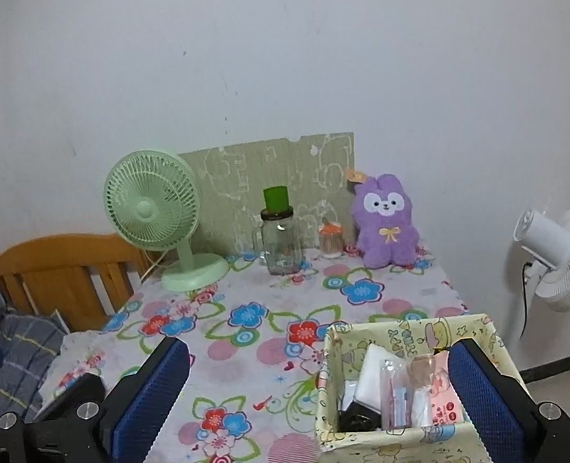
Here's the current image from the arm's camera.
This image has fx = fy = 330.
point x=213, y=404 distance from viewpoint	15.1in
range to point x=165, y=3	25.6in
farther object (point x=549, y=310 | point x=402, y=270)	Point x=549, y=310
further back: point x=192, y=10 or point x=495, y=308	Point x=495, y=308
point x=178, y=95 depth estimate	29.0in
